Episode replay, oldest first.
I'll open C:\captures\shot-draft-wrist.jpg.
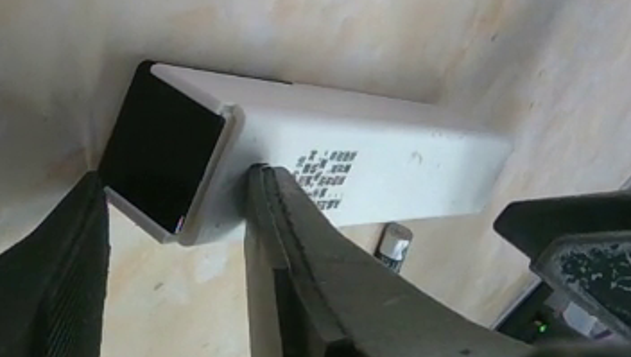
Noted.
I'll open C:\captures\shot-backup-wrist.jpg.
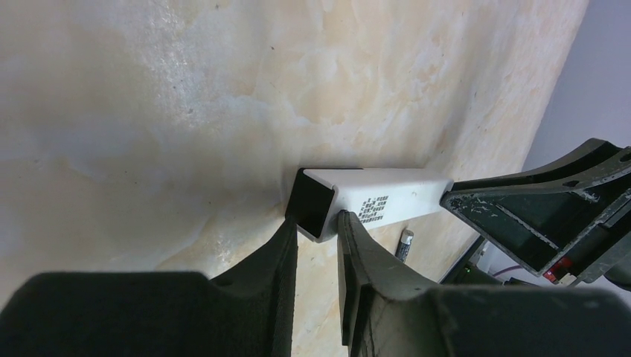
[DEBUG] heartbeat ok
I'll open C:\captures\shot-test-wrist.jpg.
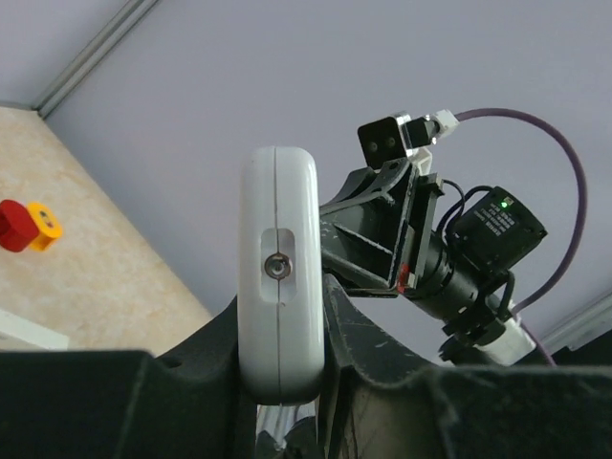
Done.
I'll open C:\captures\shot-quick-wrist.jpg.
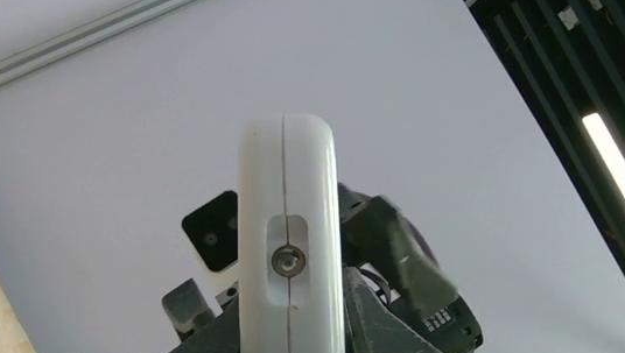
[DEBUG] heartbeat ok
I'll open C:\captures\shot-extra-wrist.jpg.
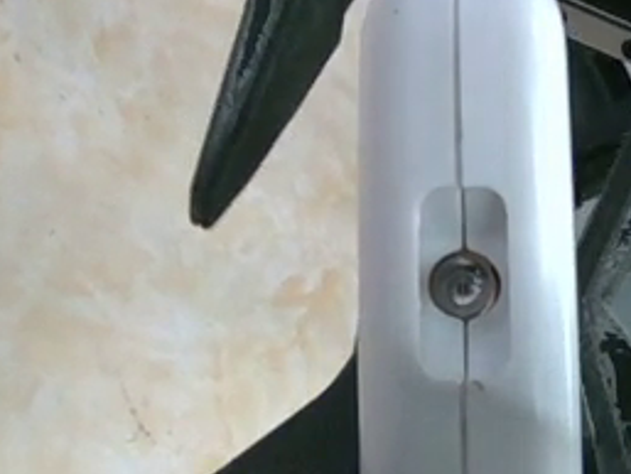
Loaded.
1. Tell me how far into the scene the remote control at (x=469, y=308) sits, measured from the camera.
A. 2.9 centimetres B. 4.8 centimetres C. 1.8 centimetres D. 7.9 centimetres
D. 7.9 centimetres
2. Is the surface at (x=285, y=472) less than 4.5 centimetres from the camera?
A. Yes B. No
B. No
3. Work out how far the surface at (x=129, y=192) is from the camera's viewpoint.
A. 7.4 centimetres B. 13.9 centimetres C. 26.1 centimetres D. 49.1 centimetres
D. 49.1 centimetres
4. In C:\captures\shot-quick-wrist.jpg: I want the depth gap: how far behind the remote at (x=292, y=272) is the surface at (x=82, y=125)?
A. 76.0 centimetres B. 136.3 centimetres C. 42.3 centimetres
A. 76.0 centimetres
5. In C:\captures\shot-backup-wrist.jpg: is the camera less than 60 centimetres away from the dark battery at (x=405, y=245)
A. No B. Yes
B. Yes
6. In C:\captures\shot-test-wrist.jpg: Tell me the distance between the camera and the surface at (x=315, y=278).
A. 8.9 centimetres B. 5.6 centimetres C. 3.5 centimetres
A. 8.9 centimetres
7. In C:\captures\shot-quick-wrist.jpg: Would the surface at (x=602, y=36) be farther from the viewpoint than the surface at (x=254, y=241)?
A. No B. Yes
B. Yes
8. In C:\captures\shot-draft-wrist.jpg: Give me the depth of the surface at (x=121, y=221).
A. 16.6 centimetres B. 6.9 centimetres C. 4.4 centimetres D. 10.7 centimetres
A. 16.6 centimetres
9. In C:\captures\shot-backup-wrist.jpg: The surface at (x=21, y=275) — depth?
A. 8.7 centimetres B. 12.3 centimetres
A. 8.7 centimetres
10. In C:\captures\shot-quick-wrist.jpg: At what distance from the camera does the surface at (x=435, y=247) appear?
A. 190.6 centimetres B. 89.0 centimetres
B. 89.0 centimetres
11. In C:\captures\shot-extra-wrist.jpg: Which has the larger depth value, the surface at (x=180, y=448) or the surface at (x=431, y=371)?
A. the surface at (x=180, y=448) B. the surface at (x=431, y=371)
A. the surface at (x=180, y=448)
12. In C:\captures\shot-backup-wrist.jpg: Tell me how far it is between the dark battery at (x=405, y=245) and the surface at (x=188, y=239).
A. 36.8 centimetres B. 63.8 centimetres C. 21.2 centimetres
C. 21.2 centimetres
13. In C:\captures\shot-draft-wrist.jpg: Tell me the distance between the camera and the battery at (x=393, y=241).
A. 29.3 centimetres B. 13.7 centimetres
A. 29.3 centimetres
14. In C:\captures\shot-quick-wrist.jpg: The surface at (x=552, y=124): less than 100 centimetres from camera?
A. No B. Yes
A. No
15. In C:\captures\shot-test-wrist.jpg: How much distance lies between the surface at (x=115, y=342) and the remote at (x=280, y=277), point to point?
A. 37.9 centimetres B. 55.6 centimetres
B. 55.6 centimetres
